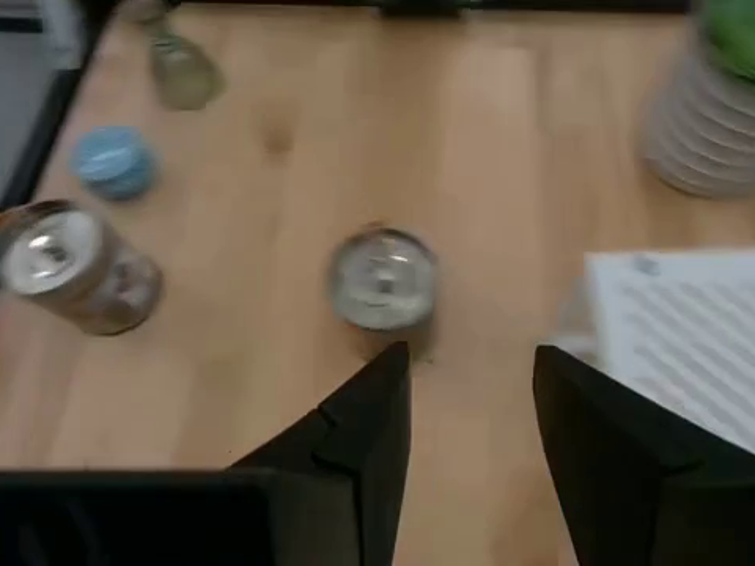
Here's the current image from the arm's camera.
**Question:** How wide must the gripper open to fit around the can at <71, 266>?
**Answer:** Around 0.069 metres, I'd say.

